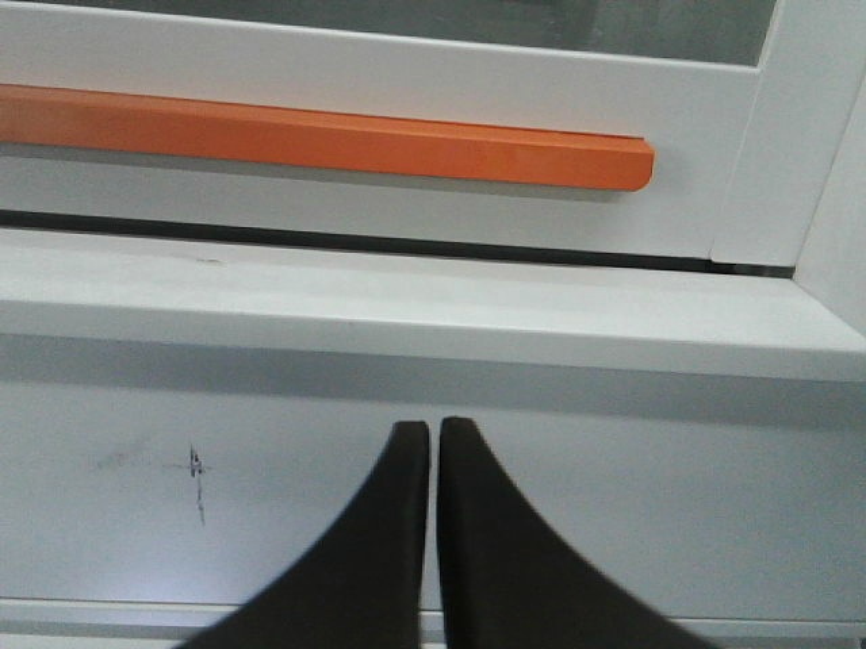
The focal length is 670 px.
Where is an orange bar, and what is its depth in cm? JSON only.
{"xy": [37, 115], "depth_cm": 30.4}
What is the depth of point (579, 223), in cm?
36.5
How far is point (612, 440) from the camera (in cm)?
37.6
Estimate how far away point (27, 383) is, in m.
0.34
